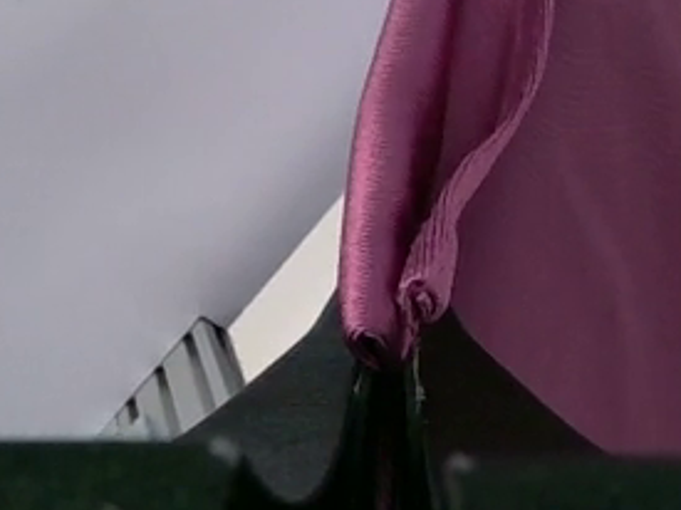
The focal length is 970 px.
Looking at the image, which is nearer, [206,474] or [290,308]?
[206,474]

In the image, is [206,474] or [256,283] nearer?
[206,474]

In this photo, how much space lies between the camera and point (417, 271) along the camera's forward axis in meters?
0.118

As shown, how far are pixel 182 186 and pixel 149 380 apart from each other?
0.449 feet

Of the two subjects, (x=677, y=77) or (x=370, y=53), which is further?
(x=370, y=53)

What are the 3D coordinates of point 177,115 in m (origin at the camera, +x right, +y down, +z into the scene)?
(-0.095, -0.083, 0.573)

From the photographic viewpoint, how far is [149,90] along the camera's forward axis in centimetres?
56.0

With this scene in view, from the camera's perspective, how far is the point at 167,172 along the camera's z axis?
59.0 cm

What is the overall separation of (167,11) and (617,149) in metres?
0.413

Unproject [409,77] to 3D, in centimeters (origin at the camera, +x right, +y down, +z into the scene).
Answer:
(0.9, -2.3, 12.5)

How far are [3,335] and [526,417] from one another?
0.567 metres

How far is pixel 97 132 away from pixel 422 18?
462 millimetres

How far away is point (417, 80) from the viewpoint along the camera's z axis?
0.126 metres

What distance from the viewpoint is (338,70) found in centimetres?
59.1

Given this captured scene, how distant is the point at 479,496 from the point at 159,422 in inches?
23.75

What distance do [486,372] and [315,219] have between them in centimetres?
53.9

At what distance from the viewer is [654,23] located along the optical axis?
6.95 inches

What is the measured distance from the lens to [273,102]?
589mm

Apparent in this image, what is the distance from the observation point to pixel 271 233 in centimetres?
63.6

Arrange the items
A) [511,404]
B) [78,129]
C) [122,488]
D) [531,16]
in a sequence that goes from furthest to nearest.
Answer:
[78,129]
[531,16]
[511,404]
[122,488]

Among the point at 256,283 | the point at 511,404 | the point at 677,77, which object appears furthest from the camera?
the point at 256,283

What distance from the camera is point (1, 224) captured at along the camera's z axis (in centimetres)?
57.3

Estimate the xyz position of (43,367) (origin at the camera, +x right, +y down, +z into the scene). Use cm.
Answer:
(-18.6, 7.0, 63.2)
